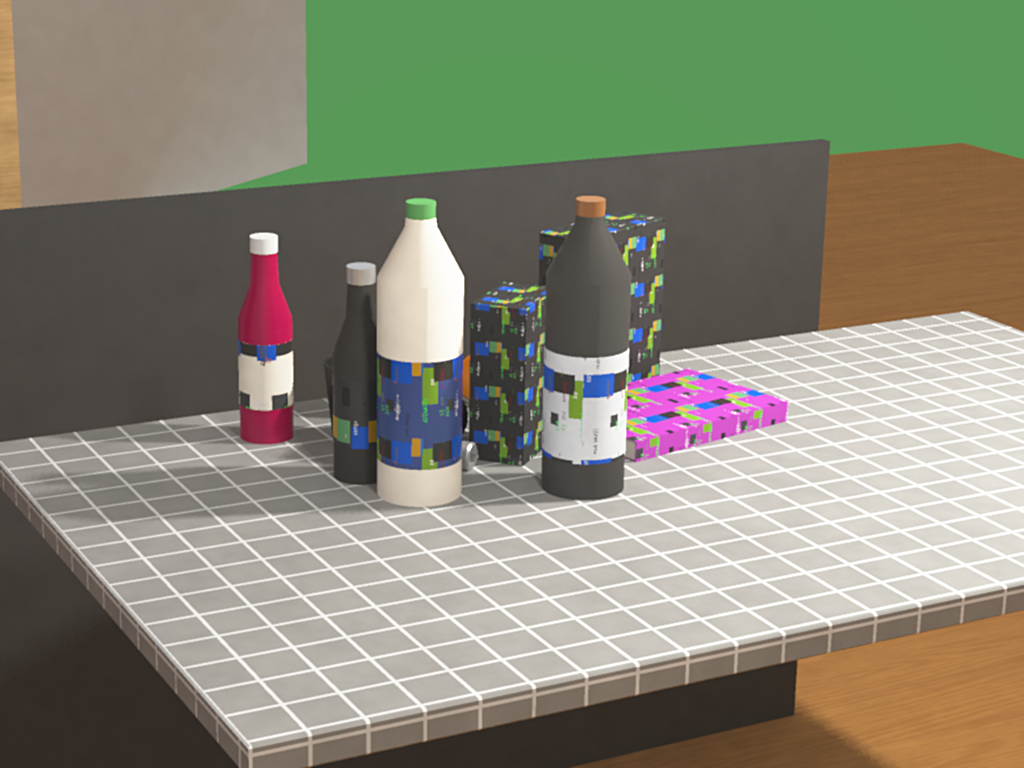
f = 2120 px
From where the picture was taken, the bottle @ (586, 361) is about 2.17 m away.
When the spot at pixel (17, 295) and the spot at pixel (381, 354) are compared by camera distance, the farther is the spot at pixel (17, 295).
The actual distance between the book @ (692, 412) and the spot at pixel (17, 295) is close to 0.89 m.
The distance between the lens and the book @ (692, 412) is 2.43 m.
